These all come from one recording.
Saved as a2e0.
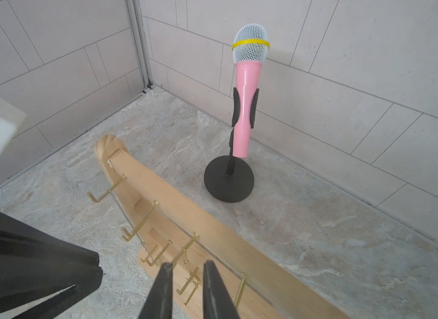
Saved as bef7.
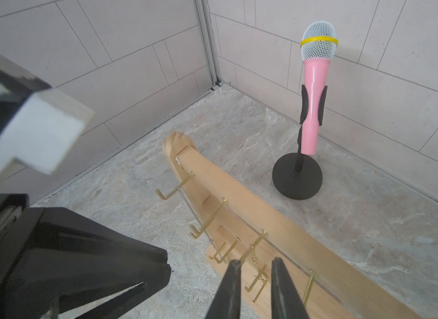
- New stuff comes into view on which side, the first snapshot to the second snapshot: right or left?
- Left.
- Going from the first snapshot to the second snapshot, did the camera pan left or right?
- Left.
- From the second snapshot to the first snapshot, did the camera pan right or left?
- Right.
